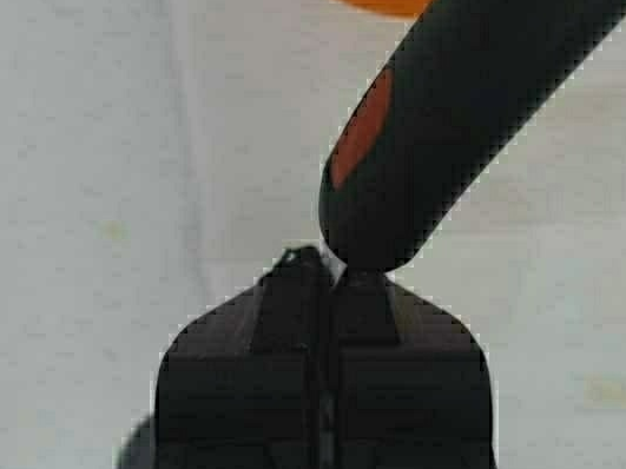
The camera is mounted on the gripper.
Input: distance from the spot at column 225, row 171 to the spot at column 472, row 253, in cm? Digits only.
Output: 12.7
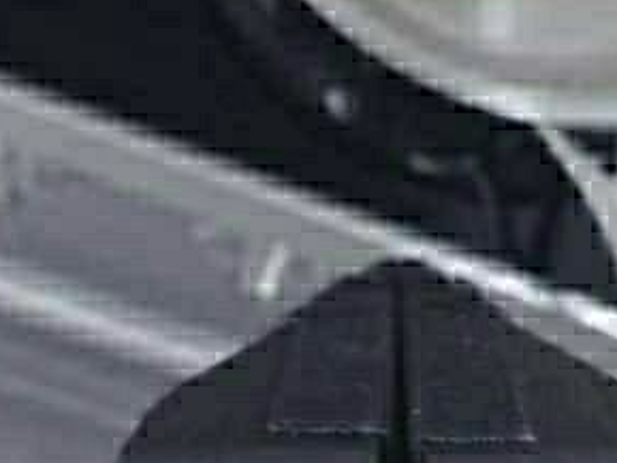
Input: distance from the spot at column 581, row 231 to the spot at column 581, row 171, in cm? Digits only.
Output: 3.5
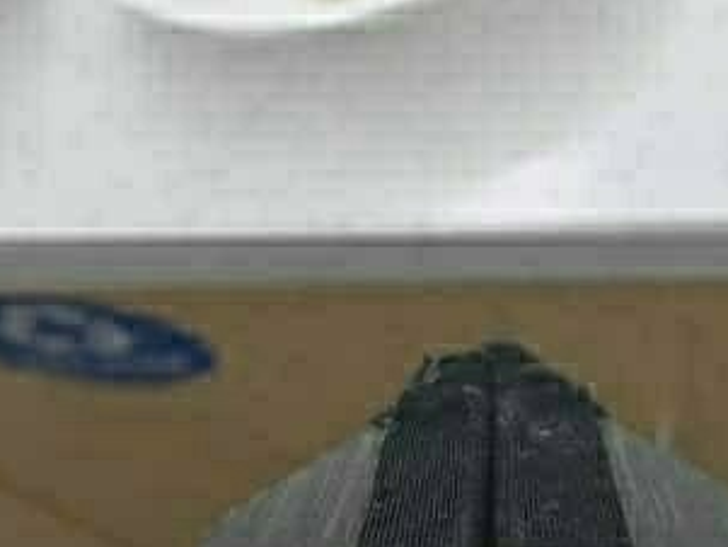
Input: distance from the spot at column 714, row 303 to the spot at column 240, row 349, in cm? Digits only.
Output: 17.5
